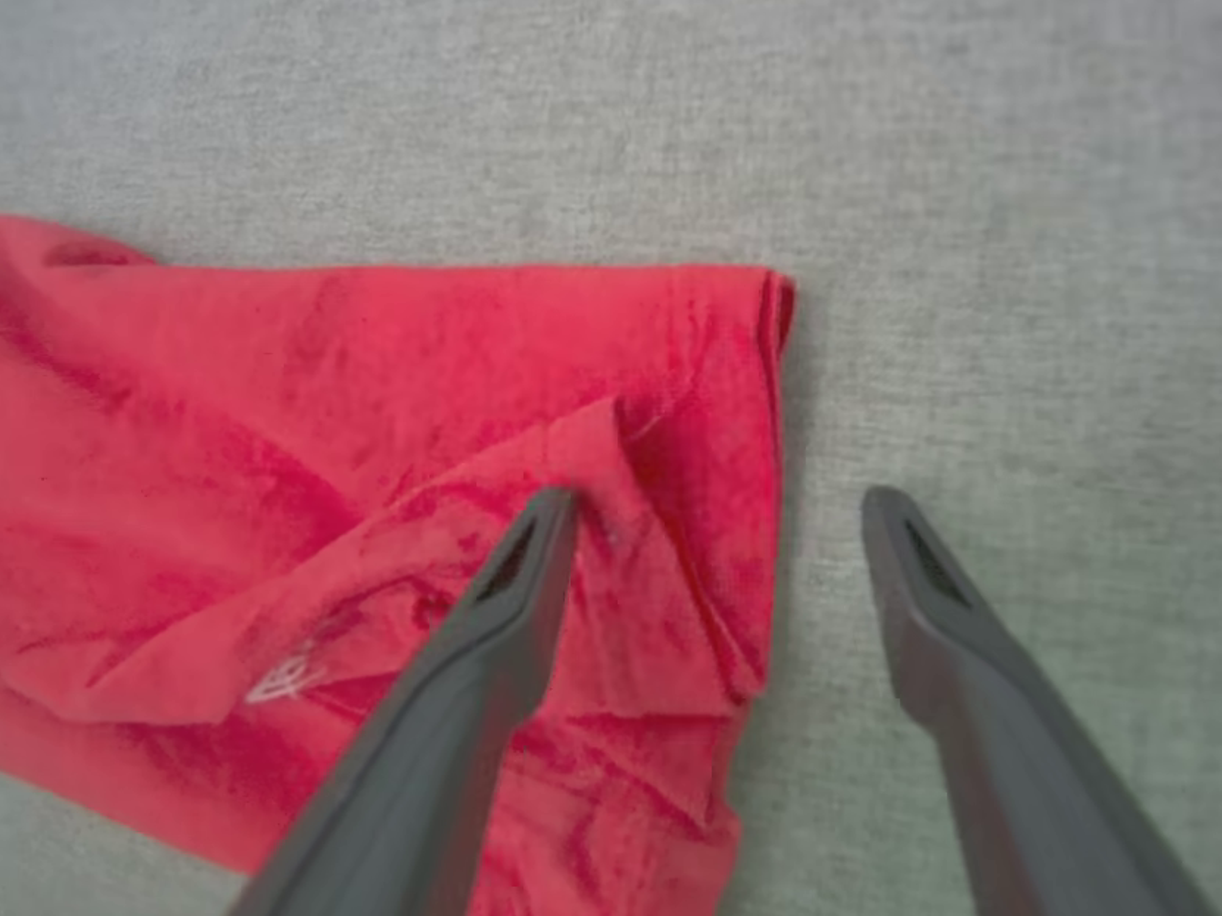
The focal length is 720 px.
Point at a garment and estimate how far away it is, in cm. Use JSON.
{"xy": [153, 480], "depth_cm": 15.2}
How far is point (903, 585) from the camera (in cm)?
8.7
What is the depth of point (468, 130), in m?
0.145
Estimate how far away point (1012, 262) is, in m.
0.115
